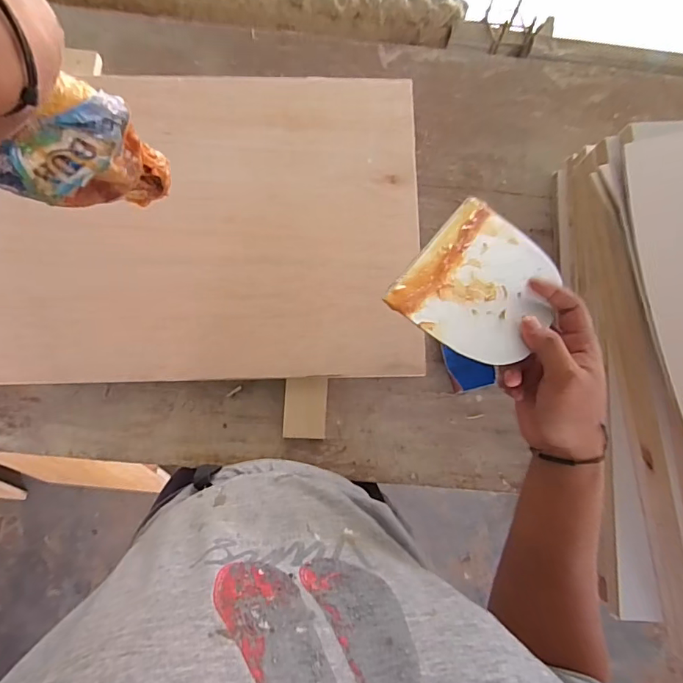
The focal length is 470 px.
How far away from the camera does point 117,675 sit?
18.8 centimetres

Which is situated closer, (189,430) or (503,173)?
(189,430)

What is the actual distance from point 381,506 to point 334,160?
419mm

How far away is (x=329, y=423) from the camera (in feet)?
1.900

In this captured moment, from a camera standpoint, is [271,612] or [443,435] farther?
[443,435]

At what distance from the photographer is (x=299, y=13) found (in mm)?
944

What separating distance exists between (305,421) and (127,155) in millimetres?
346

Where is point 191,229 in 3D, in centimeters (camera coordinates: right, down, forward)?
(-19.1, -14.2, 59.4)

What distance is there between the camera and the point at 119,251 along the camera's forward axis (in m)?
0.583

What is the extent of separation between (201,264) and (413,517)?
1017 mm

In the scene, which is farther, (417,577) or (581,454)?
(581,454)

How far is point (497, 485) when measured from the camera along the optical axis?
57.5cm

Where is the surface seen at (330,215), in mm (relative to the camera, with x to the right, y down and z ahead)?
(-13, -159, 590)

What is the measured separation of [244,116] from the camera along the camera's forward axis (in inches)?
23.67

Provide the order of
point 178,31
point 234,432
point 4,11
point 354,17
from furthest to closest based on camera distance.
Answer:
point 354,17, point 178,31, point 234,432, point 4,11

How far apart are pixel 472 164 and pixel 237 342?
15.76 inches

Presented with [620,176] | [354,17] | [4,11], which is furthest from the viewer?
[354,17]

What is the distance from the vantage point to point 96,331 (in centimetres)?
56.3

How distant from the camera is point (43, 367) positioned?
544 mm

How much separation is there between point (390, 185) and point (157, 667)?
0.537 metres

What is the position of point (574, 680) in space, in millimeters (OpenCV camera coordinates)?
(172, 251, 346)

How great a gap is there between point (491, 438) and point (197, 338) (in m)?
0.386

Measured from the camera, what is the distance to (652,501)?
475 mm
